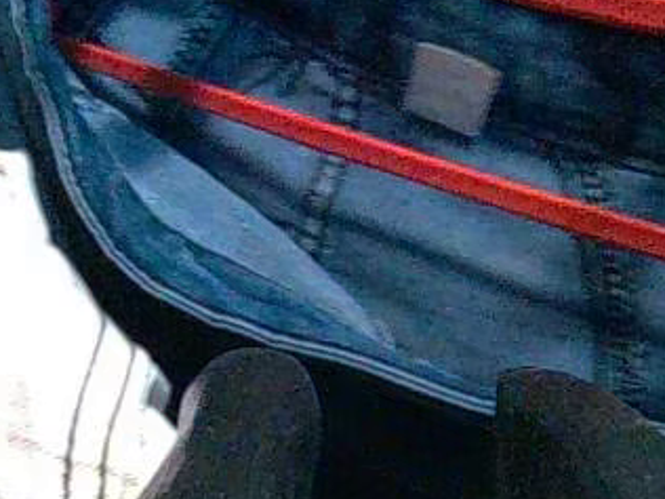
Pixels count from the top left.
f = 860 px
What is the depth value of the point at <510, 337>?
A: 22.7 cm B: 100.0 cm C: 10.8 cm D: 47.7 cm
A
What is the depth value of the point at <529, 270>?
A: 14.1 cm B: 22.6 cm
B
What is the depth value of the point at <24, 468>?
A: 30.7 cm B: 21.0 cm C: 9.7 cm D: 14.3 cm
D
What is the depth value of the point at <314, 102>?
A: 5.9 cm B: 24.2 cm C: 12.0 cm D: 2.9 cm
B
